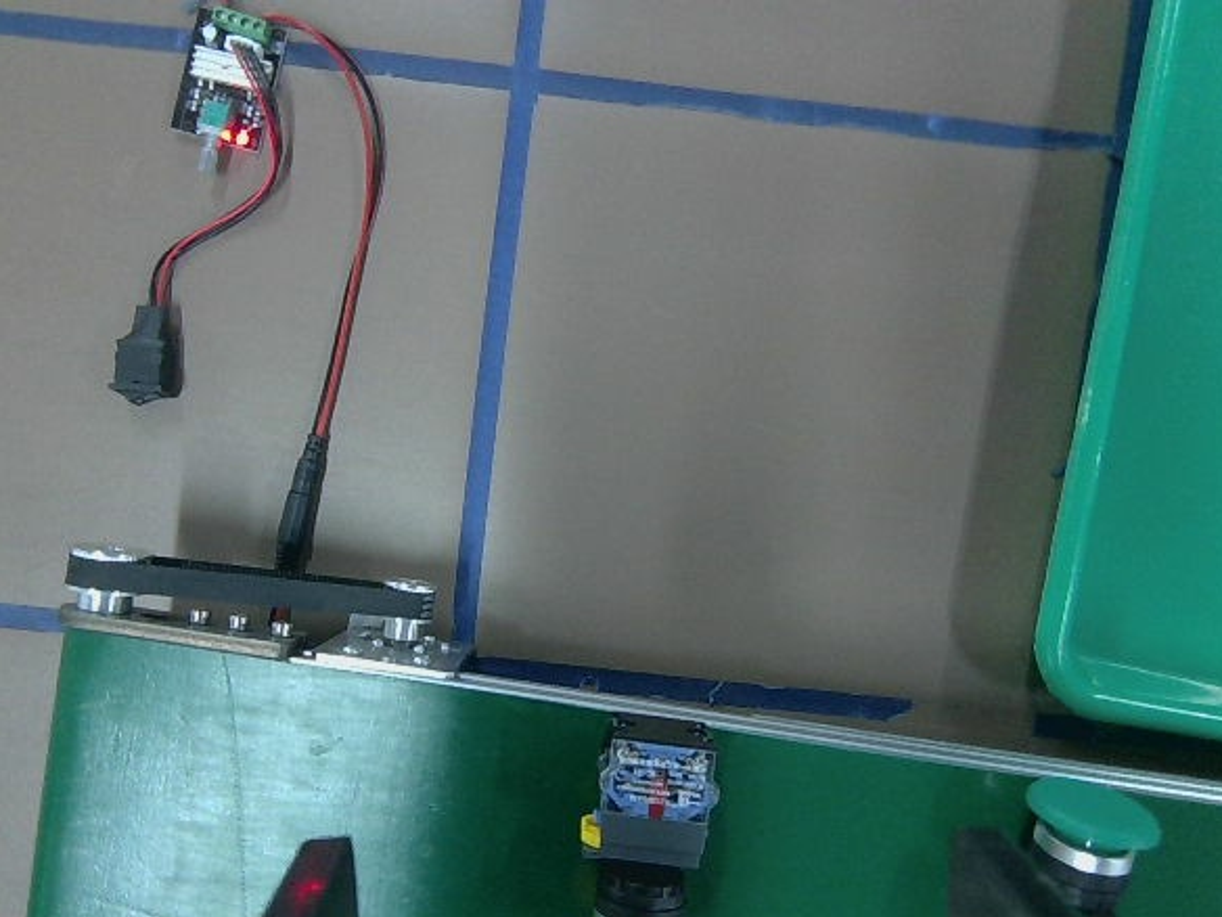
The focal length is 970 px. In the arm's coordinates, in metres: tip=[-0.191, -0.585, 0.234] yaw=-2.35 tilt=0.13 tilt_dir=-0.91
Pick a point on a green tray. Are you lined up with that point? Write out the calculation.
Green tray: at (1137, 601)
Where the gripper would land: (595, 654)
Error right in the image ≈ 0.221 m
Error up in the image ≈ 0.017 m
Image right, in the arm's axes = (cos(yaw), sin(yaw)) = (cos(-2.35), sin(-2.35)) = (-0.703, -0.711)
Image up, in the arm's axes = (-sin(yaw), cos(yaw)) = (0.711, -0.703)
Move = error right · image right + error up · image up = 0.221 · (-0.703, -0.711) + 0.017 · (0.711, -0.703) = (-0.143, -0.169) m
Goal = tip + move = (-0.191, -0.585) + (-0.143, -0.169) = (-0.334, -0.754) m
Distance to move = √((-0.143)² + (-0.169)²) = 0.221 m
Lined up (within 0.02 m)? 0.221 ≥ 0.02, so no
